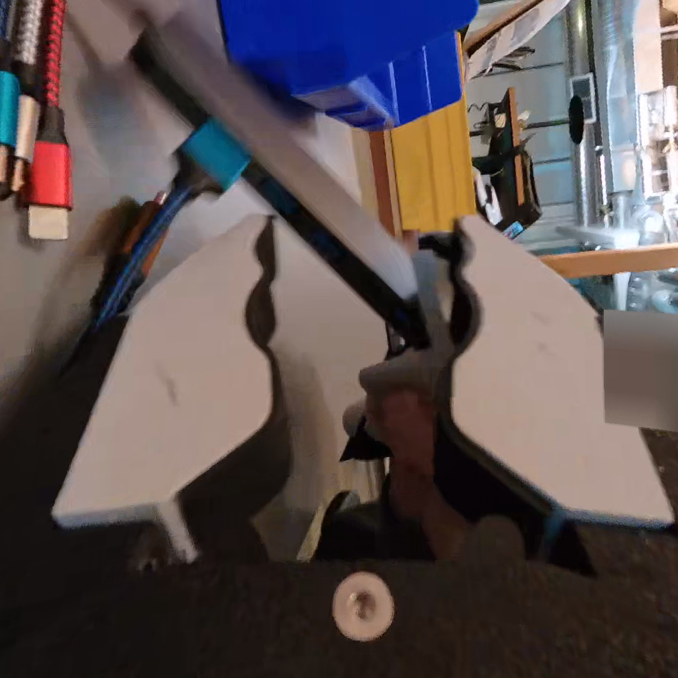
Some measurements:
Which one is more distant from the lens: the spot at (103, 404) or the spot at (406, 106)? the spot at (406, 106)
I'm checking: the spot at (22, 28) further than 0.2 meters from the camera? no
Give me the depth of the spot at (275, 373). 0.082 meters
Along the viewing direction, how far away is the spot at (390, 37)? 0.173 meters
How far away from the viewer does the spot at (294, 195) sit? 0.135 meters
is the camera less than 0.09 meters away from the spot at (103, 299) no
